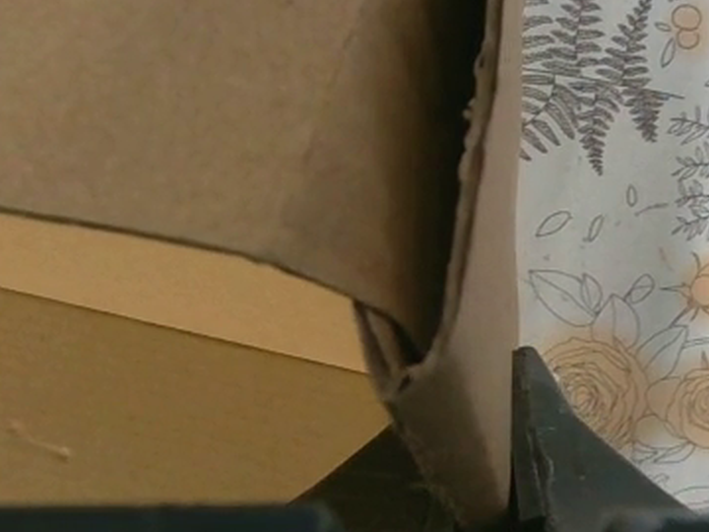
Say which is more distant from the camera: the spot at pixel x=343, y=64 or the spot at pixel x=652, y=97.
the spot at pixel x=652, y=97

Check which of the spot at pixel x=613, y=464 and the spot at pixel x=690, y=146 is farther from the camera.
the spot at pixel x=690, y=146

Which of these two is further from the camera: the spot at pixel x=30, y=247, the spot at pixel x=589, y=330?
the spot at pixel x=589, y=330

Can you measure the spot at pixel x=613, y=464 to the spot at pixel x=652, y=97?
roughly 19.5 centimetres

